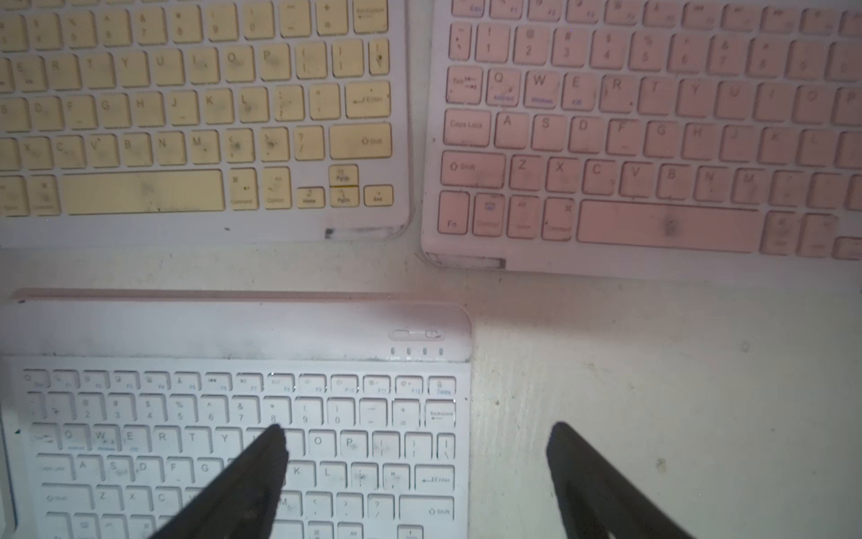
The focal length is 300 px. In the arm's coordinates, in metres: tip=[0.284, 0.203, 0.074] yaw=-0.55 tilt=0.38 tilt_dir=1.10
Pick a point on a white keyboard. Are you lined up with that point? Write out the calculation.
White keyboard: at (213, 122)
Spot straight below the gripper: (422, 360)
Gap right in the image ≈ -0.102 m
Gap up in the image ≈ 0.111 m
Image right, in the arm's axes = (cos(yaw), sin(yaw)) = (cos(-0.55), sin(-0.55)) = (0.853, -0.523)
Image up, in the arm's axes = (-sin(yaw), cos(yaw)) = (0.523, 0.853)
Move = gap right × image right + gap up × image up = -0.102 × (0.853, -0.523) + 0.111 × (0.523, 0.853) = (-0.029, 0.148) m
Target = tip + move = (0.284, 0.203) + (-0.029, 0.148) = (0.255, 0.351) m
Distance to move = √((-0.029)² + 0.148²) = 0.151 m
Lined up (within 0.02 m)? 0.151 ≥ 0.02, so no
